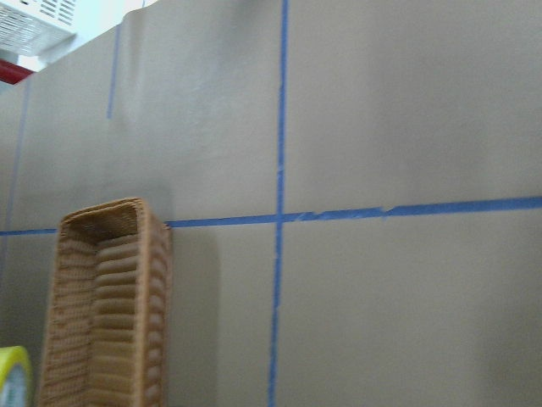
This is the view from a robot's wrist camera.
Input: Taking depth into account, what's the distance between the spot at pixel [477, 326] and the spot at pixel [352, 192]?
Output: About 172 millimetres
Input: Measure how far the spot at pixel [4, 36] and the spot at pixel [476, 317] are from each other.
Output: About 1232 millimetres
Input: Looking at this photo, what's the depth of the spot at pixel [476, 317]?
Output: About 335 millimetres
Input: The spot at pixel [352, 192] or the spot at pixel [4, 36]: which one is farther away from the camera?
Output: The spot at pixel [4, 36]
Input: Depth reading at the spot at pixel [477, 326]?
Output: About 334 millimetres
